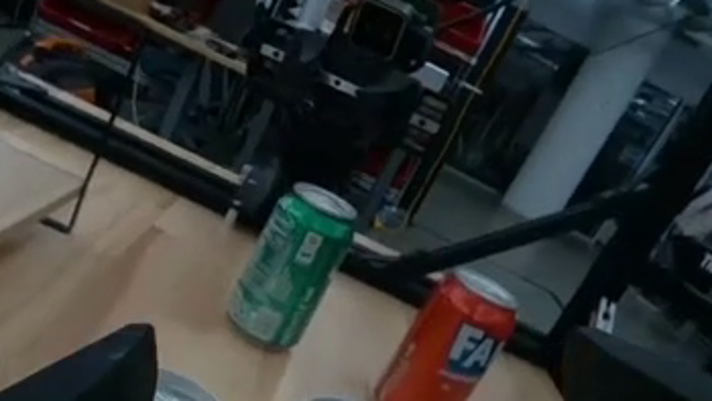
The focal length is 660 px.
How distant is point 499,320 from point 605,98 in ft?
16.78

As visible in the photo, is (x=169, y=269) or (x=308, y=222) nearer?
(x=308, y=222)

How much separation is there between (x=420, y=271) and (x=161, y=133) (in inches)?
104.78

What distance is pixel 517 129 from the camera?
5238 mm

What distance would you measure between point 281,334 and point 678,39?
538.8 cm

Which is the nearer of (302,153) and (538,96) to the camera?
(302,153)

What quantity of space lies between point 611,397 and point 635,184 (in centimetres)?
72.0

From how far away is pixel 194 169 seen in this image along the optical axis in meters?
0.79

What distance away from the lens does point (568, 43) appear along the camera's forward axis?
517.1cm

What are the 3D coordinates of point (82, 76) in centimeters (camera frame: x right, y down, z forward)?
(-94.2, -42.6, 222.6)

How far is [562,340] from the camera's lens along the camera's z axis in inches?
30.99

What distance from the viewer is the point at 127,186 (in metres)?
0.68

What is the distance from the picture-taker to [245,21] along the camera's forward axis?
3.10 metres

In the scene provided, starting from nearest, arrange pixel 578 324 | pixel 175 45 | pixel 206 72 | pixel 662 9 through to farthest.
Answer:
1. pixel 578 324
2. pixel 175 45
3. pixel 206 72
4. pixel 662 9

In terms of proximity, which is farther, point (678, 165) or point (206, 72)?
point (206, 72)

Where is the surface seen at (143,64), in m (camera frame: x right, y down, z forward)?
(-1.116, -0.710, 3.422)

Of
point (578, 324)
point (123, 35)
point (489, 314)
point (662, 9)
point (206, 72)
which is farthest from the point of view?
point (662, 9)

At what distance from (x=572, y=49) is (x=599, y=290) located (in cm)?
477.3

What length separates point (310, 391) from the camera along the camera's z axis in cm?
48.3

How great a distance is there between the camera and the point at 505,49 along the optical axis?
4.94m

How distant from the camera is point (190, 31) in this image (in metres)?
2.90

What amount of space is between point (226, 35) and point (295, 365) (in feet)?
9.30

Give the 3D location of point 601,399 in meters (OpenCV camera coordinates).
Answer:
(0.036, 0.029, 0.097)
